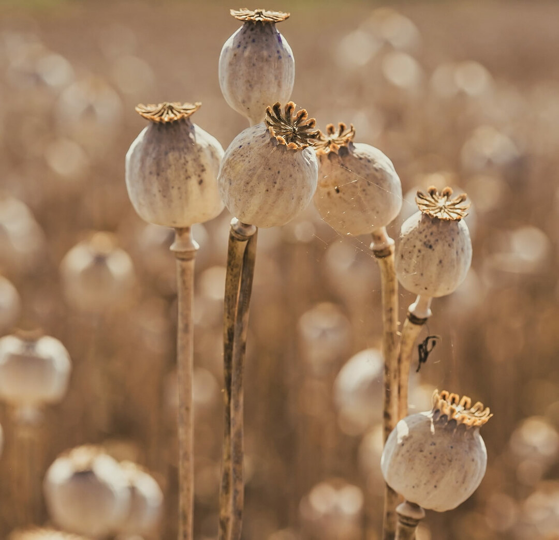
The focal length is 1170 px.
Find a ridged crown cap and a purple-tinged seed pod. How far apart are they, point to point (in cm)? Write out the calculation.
Ridged crown cap: at (167, 111), depth: about 44.8 cm
Purple-tinged seed pod: at (174, 167), depth: about 43.7 cm
Offset in the image plane: about 2.3 cm
Depth offset = 44.8 - 43.7 = 1.1 cm
Total distance = sqrt(offset in the image plane^2 + depth offset^2) = sqrt(2.3^2 + 1.1^2) = 2.5 cm
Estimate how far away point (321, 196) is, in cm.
43.7
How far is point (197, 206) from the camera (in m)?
0.440
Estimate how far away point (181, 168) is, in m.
0.438
